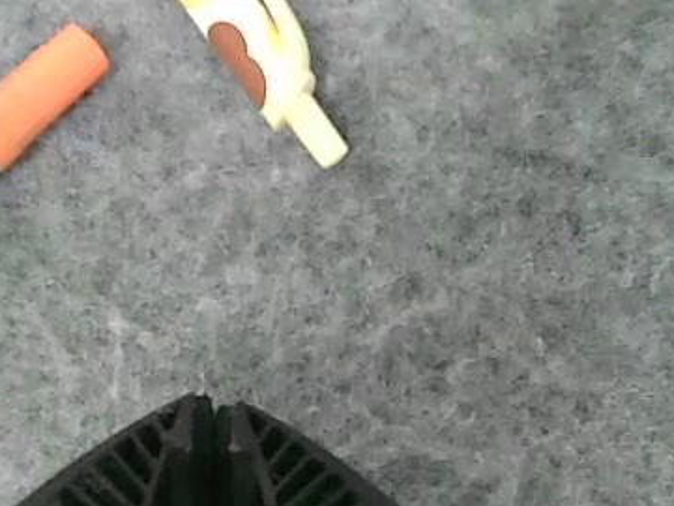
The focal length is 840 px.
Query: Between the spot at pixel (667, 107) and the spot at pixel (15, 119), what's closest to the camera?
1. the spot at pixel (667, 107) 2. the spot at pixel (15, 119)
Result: 2
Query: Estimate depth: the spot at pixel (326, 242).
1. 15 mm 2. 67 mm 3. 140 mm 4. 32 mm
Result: 3
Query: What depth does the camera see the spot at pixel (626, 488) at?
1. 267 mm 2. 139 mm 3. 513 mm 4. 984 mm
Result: 2
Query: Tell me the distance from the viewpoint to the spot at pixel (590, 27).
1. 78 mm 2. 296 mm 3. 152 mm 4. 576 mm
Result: 3
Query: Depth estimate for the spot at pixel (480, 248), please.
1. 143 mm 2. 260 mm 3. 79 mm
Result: 1
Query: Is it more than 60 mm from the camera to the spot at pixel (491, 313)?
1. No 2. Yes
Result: 2
